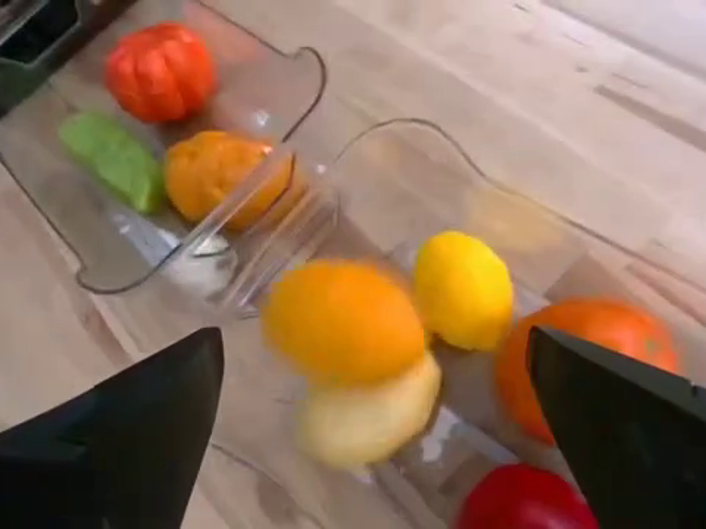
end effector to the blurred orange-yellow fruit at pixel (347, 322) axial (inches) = 2.9
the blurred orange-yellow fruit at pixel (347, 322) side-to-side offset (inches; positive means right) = -0.3
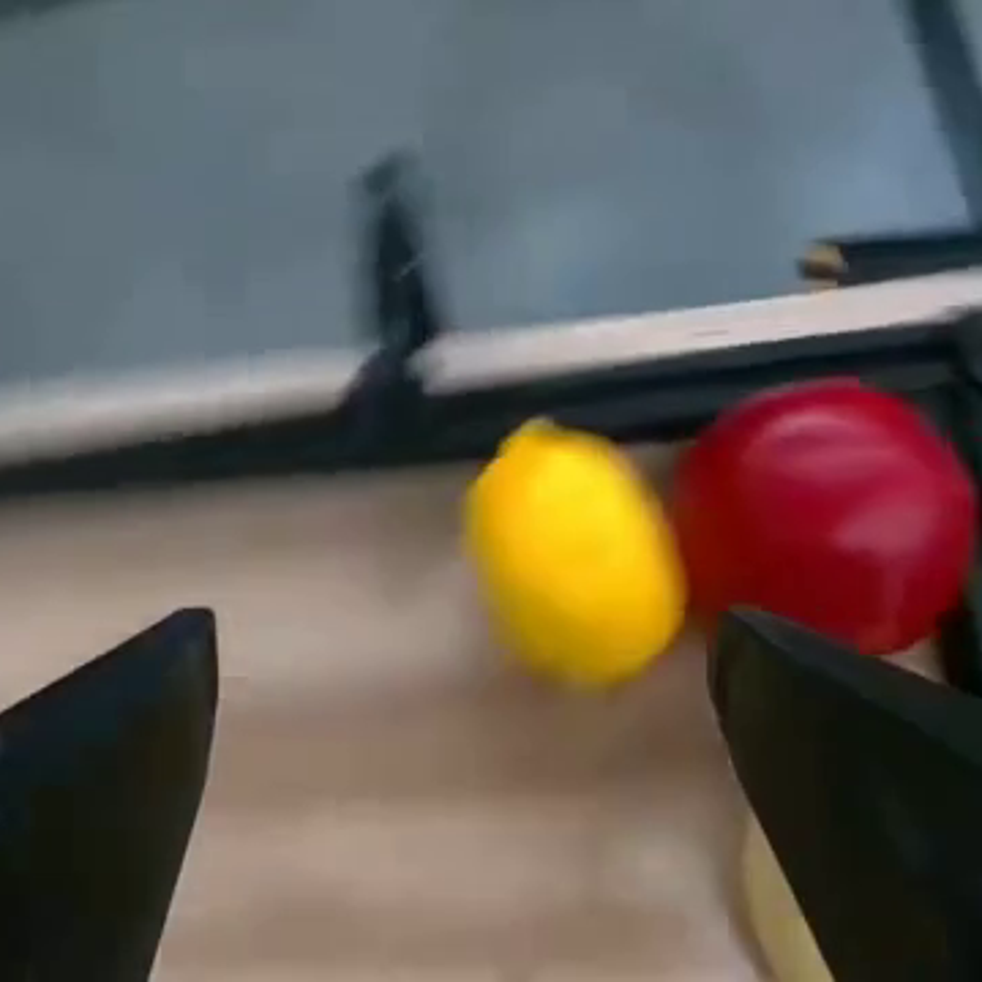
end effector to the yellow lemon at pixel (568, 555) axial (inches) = 4.0
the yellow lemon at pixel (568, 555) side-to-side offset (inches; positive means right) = +1.2
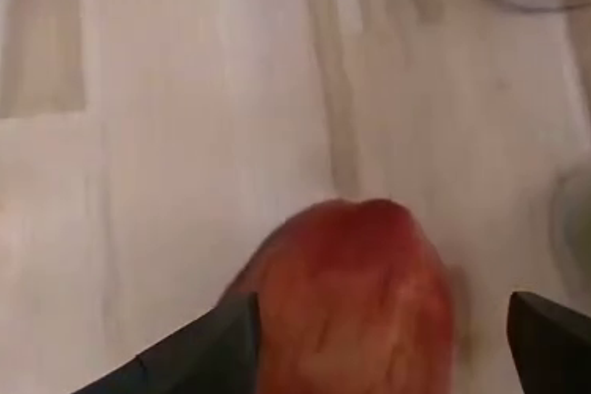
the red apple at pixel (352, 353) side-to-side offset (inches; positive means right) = -0.4
